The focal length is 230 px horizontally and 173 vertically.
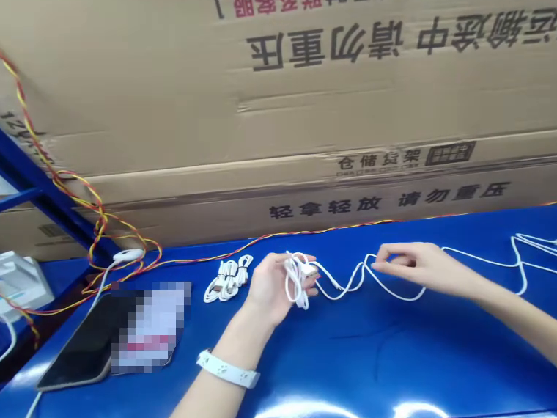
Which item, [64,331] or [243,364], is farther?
[64,331]

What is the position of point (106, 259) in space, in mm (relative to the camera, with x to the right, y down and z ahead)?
(-404, 160, 559)

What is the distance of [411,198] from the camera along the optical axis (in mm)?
468

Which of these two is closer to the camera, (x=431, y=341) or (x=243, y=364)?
(x=243, y=364)

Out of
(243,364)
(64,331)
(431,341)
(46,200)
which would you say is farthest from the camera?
(46,200)

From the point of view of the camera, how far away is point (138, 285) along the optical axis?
401mm

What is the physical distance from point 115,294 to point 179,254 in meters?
0.145

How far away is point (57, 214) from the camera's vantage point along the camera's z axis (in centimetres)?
47.2

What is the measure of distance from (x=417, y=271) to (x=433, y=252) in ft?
0.124

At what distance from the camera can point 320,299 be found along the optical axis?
1.135ft

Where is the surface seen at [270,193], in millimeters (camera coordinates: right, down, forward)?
(-14, -38, 445)

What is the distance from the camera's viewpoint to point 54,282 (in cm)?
52.2

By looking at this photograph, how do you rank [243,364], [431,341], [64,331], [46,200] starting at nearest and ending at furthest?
[243,364]
[431,341]
[64,331]
[46,200]

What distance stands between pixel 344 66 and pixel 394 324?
450 mm

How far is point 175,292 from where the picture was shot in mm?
404

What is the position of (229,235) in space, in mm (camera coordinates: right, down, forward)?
(-106, 79, 513)

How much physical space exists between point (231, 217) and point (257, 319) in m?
0.278

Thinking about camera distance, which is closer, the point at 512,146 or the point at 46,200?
the point at 512,146

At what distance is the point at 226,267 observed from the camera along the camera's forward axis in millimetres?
427

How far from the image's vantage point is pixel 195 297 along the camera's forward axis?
0.391 meters

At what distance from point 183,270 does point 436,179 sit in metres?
0.550

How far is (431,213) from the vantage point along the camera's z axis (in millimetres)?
507

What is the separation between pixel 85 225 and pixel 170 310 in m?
0.294
